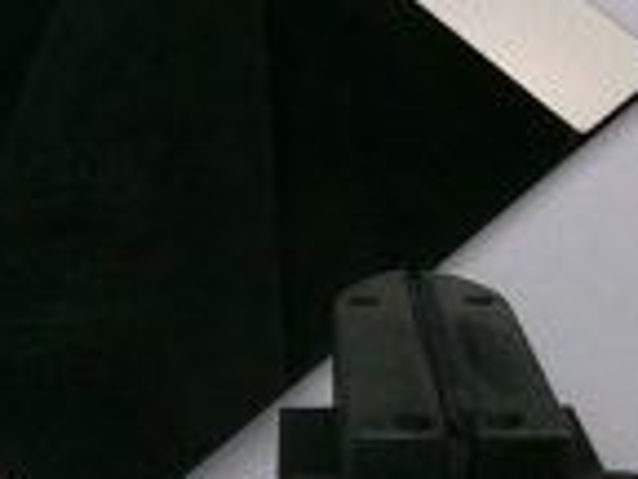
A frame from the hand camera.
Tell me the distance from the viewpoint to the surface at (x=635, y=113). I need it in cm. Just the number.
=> 20.7
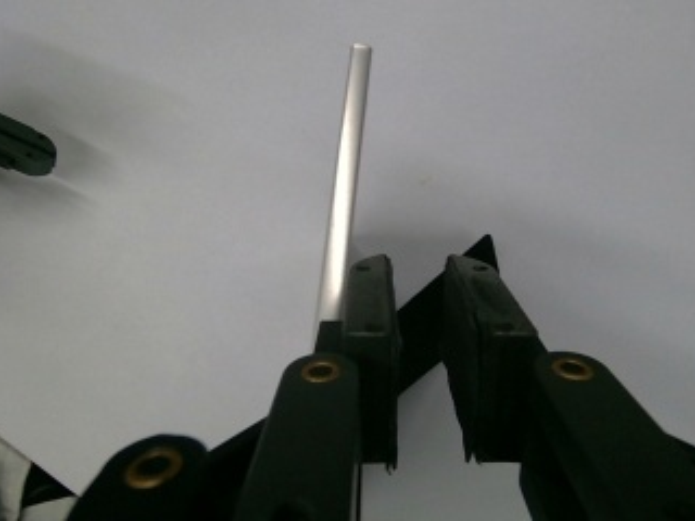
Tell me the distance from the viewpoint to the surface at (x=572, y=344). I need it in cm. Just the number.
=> 24.8
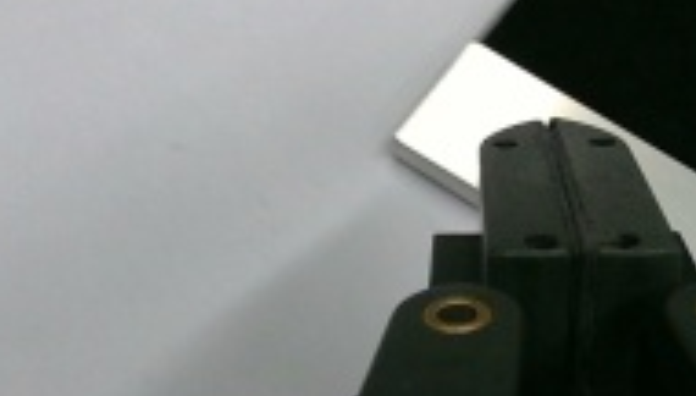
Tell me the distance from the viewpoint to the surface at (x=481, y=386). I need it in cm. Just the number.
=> 6.4
